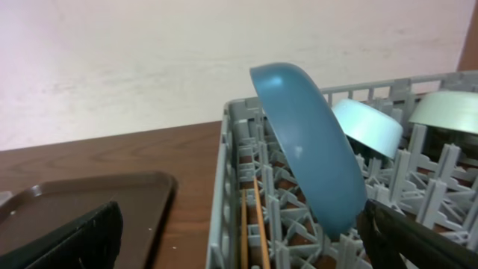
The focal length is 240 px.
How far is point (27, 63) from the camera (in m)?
0.555
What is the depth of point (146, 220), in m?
0.361
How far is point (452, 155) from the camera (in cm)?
27.6
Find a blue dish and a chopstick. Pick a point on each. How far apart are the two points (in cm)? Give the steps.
Blue dish: pixel (304, 123), depth ~ 18.7 cm
Chopstick: pixel (264, 254), depth ~ 26.8 cm
Offset across the image ~ 14.4 cm
Depth offset = 26.8 - 18.7 = 8.1 cm
Total distance = sqrt(offset across the image**2 + depth offset**2) = sqrt(14.4**2 + 8.1**2) = 16.5 cm
